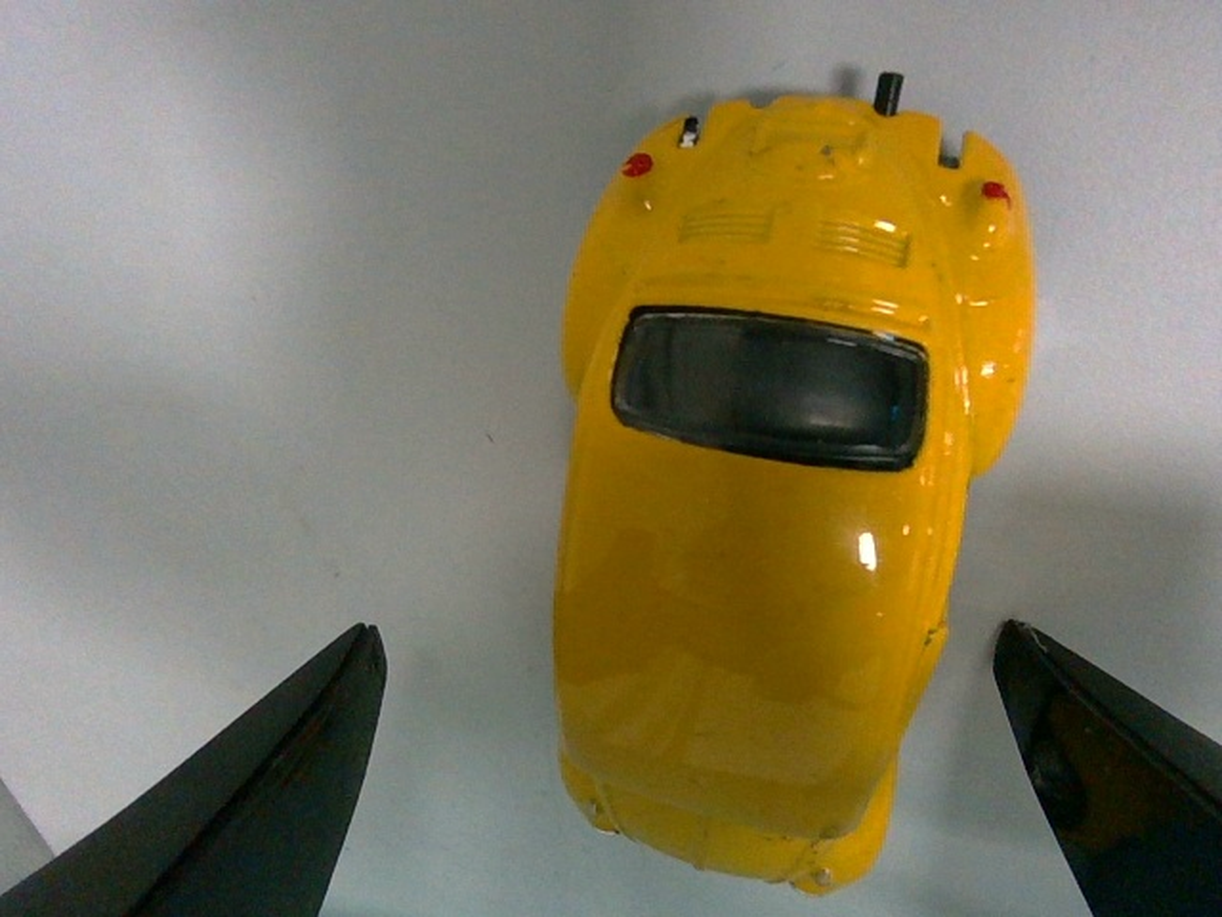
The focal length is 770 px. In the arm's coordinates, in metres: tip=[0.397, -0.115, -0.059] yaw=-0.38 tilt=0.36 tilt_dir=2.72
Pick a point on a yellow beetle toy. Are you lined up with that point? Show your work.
Yellow beetle toy: at (799, 310)
Going straight down, the gripper lands at: (677, 629)
Error right in the picture ≈ 0.010 m
Error up in the picture ≈ 0.049 m
Picture right, in the arm's axes = (cos(yaw), sin(yaw)) = (cos(-0.38), sin(-0.38)) = (0.929, -0.371)
Picture up, in the arm's axes = (-sin(yaw), cos(yaw)) = (0.371, 0.929)
Move = error right × picture right + error up × picture up = 0.010 × (0.929, -0.371) + 0.049 × (0.371, 0.929) = (0.027, 0.042) m
Target = tip + move = (0.397, -0.115) + (0.027, 0.042) = (0.424, -0.073) m
Length of the move = √(0.027² + 0.042²) = 0.050 m
Lined up (within 0.02 m)? 0.050 ≥ 0.02, so no
